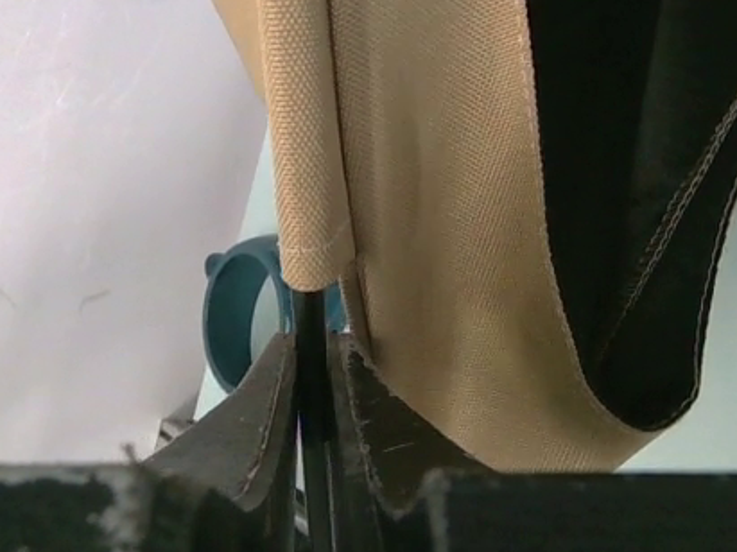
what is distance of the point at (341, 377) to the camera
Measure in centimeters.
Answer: 11.4 centimeters
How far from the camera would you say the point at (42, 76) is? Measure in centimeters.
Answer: 64.4 centimeters
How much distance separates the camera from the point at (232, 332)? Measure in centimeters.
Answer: 64.6 centimeters
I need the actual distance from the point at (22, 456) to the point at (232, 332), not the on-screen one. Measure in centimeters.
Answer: 26.2 centimeters
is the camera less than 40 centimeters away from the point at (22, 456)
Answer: No
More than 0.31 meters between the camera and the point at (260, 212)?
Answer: Yes
